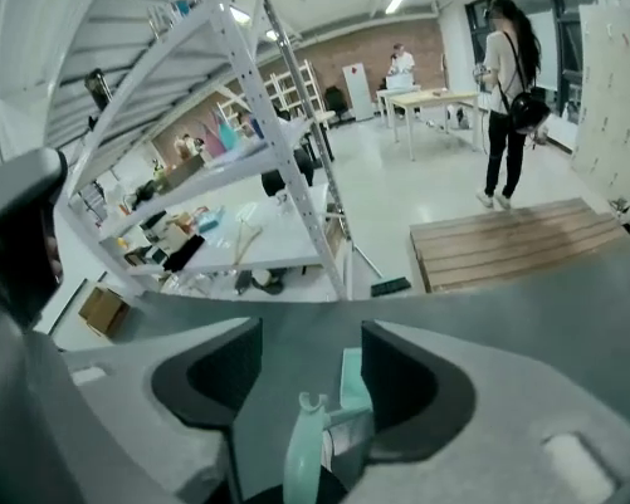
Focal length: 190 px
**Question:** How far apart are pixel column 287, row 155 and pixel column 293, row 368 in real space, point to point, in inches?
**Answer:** 31.5 in

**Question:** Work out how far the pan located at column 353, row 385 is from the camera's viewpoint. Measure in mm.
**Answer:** 611 mm

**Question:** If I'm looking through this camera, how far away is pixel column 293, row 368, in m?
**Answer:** 0.745 m

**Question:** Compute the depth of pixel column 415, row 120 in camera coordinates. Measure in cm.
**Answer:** 336.7 cm

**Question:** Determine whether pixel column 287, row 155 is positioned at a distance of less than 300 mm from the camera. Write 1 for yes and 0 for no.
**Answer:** 0

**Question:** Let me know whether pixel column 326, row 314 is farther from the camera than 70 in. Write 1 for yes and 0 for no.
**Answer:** 0

